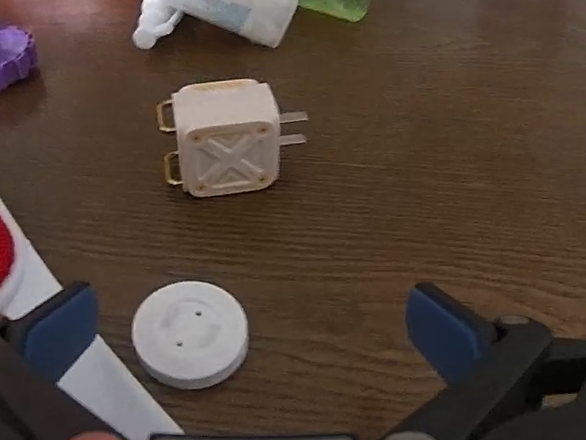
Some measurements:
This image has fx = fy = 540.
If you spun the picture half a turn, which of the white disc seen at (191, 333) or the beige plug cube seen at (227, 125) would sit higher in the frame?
the white disc
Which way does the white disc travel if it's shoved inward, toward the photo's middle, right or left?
right
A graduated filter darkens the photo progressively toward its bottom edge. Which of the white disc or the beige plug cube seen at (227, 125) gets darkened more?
the white disc
